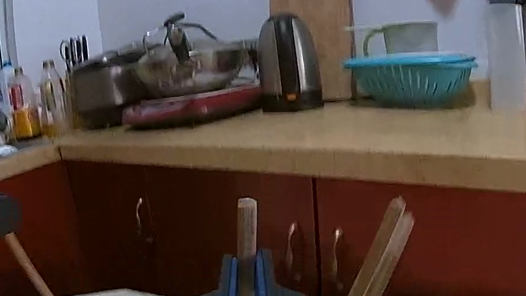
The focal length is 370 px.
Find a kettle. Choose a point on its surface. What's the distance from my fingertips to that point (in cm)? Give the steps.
Where the fingertips would meet: at (247, 275), depth ≈ 12.9 cm
Kettle: at (288, 65), depth ≈ 76.3 cm
Ahead = object depth − fingertip depth = 76.3 − 12.9 = 63.4 cm
Right of the fingertips ≈ 9.4 cm
Down from the fingertips ≈ -27.5 cm
Total distance = √(ahead² + right² + down²) = √(63.4² + 9.4² + (-27.5)²) = 69.7 cm
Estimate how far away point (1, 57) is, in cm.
128.9
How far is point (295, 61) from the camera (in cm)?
75.9
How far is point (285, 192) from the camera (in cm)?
52.7
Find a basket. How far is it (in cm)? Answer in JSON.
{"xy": [401, 78], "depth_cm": 64.5}
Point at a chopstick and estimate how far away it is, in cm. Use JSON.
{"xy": [390, 239], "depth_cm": 13.7}
